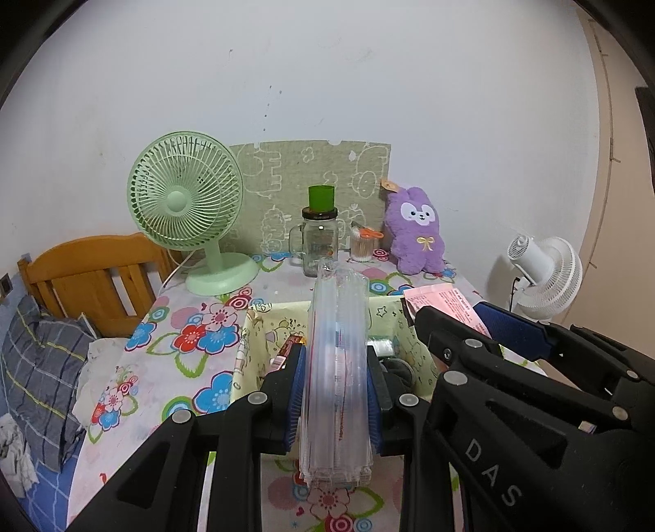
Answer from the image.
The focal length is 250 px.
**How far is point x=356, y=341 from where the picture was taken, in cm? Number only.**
10.5

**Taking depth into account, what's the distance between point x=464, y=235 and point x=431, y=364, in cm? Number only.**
60.0

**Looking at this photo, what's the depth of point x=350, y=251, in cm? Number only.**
60.9

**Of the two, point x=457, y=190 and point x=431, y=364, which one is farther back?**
point x=457, y=190

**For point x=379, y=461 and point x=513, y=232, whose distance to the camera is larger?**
point x=513, y=232

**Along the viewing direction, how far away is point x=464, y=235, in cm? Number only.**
68.4

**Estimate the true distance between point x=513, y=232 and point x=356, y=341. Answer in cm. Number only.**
89.7

